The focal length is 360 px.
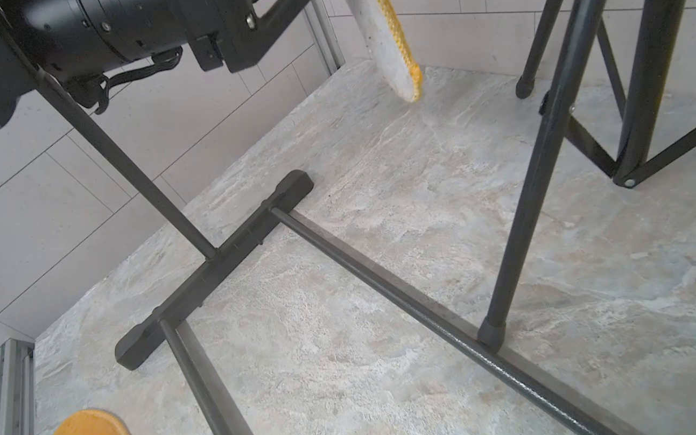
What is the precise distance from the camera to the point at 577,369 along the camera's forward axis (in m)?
0.24

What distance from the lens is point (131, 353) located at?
0.41 m

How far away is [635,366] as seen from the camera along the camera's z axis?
0.744ft

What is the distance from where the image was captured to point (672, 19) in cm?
22.2

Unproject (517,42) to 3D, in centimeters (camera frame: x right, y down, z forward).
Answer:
(19.8, -18.7, 45.4)

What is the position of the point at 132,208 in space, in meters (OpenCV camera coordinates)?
(-0.380, -0.012, 0.641)

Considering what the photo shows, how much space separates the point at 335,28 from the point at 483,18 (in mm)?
320

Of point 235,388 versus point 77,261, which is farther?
point 77,261

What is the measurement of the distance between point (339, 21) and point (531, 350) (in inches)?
24.21

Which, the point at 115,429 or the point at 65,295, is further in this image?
the point at 65,295

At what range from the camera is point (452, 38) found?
523 mm

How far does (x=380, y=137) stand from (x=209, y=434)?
39.6 centimetres

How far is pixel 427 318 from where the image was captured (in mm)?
288

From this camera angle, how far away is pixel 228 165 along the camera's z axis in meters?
0.71

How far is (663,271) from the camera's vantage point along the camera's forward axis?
0.26 metres

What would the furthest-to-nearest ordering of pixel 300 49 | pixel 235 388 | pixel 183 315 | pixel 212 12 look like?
pixel 300 49 → pixel 183 315 → pixel 235 388 → pixel 212 12

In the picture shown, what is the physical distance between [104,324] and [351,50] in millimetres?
599

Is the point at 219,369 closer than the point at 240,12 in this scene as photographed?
No

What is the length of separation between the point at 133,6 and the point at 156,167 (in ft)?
1.56

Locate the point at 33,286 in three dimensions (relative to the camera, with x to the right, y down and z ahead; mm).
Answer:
(-526, 109, 590)

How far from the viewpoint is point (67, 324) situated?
550 millimetres

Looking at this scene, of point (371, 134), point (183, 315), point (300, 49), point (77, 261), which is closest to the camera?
point (183, 315)

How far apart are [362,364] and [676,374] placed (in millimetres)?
213
